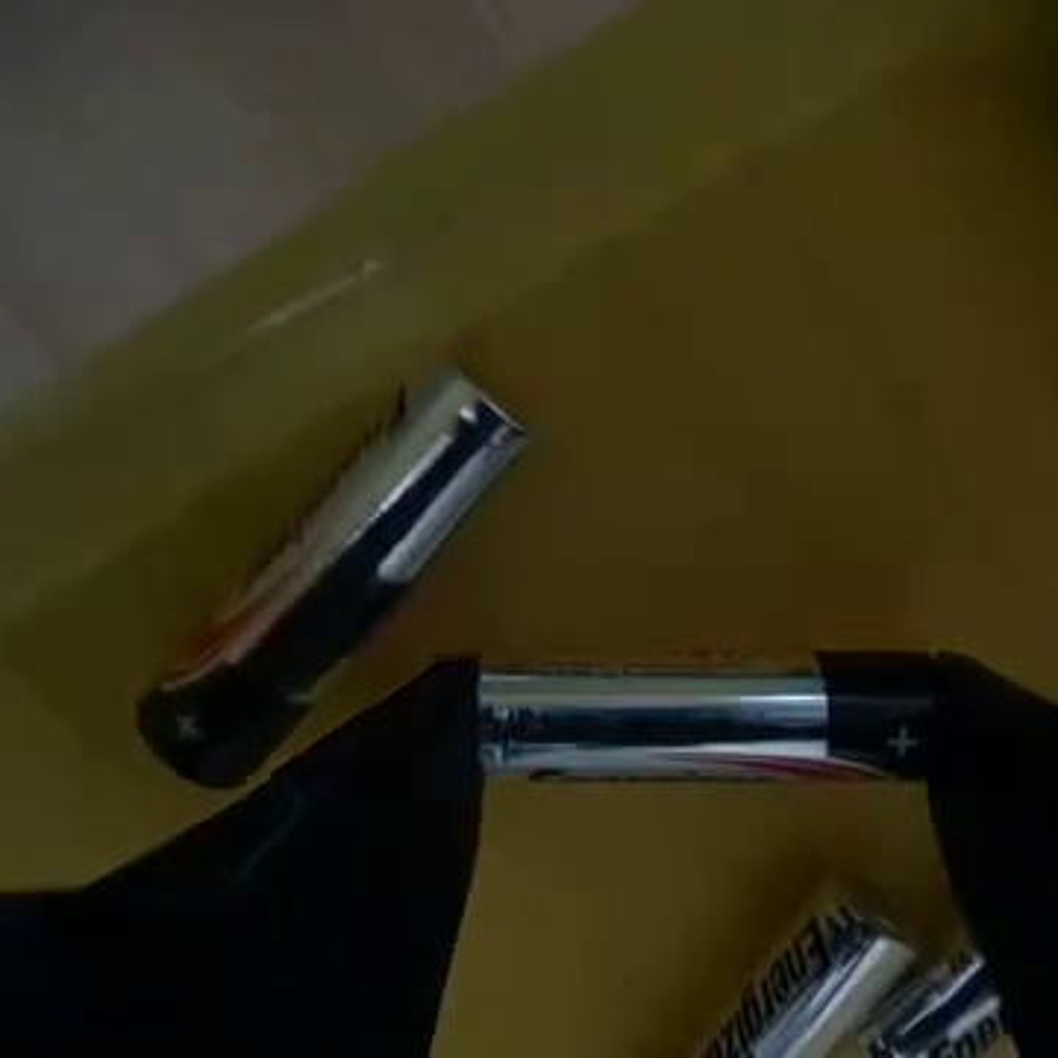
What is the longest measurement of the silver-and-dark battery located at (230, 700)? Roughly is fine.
Approximately 5 centimeters
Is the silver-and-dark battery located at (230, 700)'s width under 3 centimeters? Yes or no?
Yes
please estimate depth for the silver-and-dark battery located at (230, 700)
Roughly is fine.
Approximately 9 centimeters
